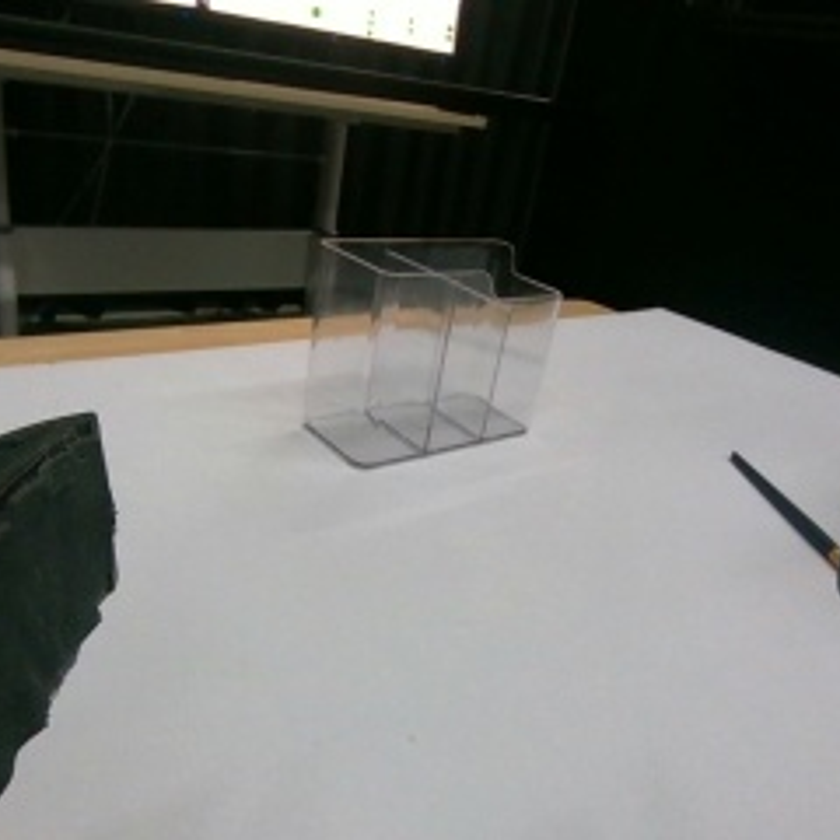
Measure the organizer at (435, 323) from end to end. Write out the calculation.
True span: about 13.2 cm
Edges: (313, 351), (547, 351)
Span in the image = 547 - 313 = 234 px
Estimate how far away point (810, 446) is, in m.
0.507
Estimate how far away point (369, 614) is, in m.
0.283
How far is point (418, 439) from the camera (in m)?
0.398
